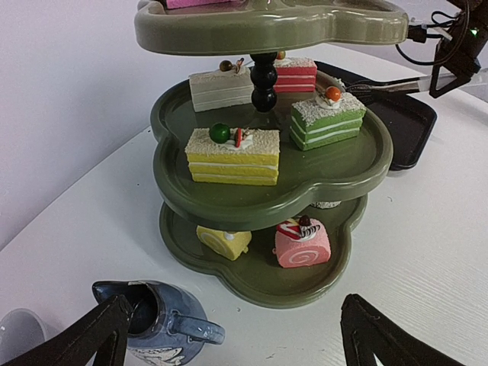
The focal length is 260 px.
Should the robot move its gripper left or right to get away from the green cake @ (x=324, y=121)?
left

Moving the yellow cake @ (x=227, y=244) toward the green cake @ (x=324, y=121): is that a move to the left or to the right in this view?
right

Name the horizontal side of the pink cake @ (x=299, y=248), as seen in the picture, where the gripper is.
left

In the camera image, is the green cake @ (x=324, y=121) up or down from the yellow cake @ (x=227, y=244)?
up

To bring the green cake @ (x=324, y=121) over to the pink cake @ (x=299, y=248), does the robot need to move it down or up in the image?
down

